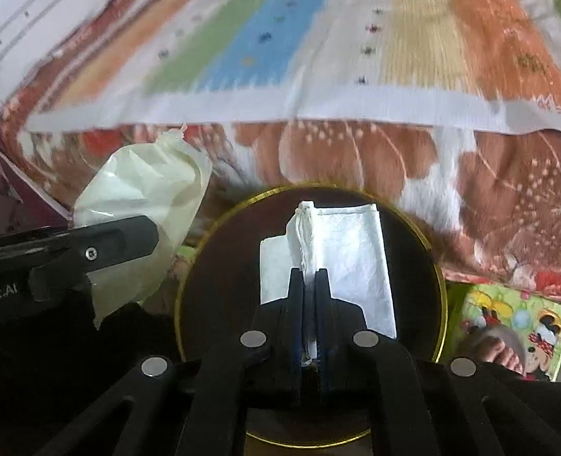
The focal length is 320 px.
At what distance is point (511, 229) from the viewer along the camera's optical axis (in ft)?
0.775

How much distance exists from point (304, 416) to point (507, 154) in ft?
0.908

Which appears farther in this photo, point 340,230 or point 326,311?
point 340,230

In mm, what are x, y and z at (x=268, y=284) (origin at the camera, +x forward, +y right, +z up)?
(142, -5, -26)

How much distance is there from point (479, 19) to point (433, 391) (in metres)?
0.438

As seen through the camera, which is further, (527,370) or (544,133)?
(527,370)

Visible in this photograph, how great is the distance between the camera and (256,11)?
0.422m

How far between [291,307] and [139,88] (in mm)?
433

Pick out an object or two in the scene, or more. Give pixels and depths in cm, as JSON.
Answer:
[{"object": "floral blanket", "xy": [515, 196], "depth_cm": 21.8}, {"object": "green cartoon-print stool", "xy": [515, 329], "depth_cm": 38.4}, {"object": "white tissue", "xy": [339, 257], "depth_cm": 13.3}]

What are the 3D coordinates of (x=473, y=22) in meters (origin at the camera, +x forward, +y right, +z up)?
(0.282, 0.243, 0.259)

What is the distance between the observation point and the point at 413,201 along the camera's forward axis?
0.864 ft

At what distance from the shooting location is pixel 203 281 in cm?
30.8

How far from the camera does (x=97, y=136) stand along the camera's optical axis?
408 millimetres

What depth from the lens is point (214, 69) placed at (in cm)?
35.9

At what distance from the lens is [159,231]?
5.59 inches

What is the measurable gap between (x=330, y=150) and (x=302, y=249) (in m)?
0.167

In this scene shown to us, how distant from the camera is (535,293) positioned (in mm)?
282

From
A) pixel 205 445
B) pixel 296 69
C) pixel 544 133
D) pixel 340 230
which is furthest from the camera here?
pixel 296 69
